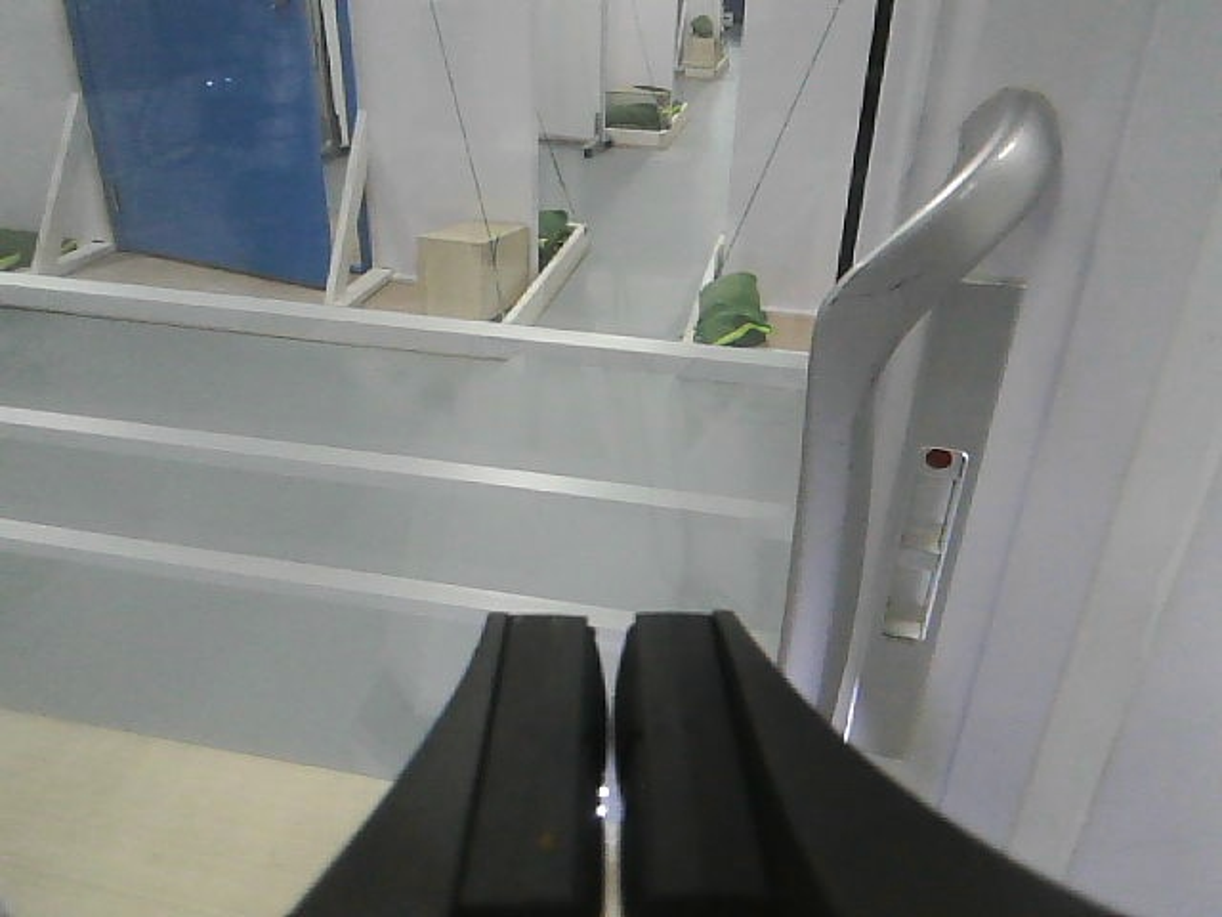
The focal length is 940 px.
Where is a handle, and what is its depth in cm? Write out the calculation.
Location: (841, 497)
Edge pixels: (785, 615), (999, 91)
Apparent size = √((999 − 785)² + (615 − 91)²) = 566 px
Real size ≈ 18.2 cm
Distance = focal length × real size ÷ apparent size = 940 × 18.2 ÷ 566 = 30.2 cm
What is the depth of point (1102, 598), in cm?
35.0
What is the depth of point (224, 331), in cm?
38.1
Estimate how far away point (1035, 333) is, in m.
0.310
